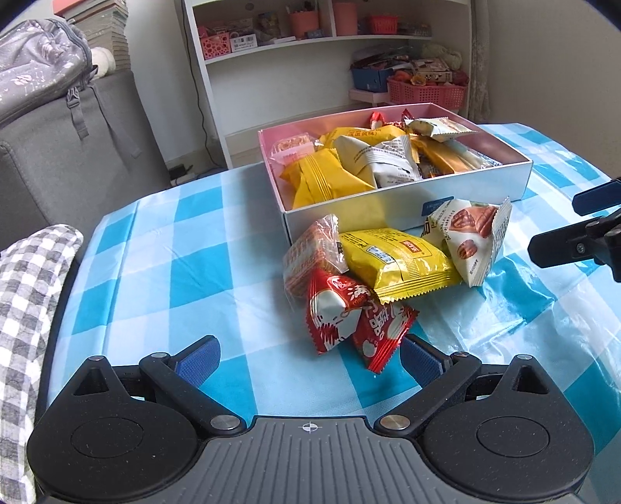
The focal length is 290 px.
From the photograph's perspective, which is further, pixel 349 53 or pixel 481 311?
pixel 349 53

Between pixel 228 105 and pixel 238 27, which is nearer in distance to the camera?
pixel 238 27

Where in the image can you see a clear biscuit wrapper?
(310, 252)

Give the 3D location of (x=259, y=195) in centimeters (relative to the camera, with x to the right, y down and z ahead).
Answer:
(-5.4, -7.7, 29.5)

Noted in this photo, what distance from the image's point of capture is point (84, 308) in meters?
0.21

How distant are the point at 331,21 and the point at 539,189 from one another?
959 millimetres

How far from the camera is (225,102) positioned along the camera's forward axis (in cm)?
100.3

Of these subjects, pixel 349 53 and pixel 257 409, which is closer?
pixel 257 409

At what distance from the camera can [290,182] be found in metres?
0.27

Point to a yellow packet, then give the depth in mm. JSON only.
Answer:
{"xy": [399, 264], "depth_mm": 153}

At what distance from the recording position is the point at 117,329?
0.19m

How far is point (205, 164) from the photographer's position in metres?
1.06

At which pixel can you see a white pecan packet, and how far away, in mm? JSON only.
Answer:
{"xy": [470, 236], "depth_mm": 162}

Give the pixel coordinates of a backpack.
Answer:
(35, 78)

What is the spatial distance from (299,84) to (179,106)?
1.675ft

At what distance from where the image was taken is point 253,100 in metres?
1.04

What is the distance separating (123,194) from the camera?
0.53 meters

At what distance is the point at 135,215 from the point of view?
0.995 ft

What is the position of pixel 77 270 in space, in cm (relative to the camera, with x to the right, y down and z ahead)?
(-27.3, 0.1, 25.8)

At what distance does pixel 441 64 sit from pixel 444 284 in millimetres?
1071

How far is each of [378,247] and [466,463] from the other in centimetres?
13.9
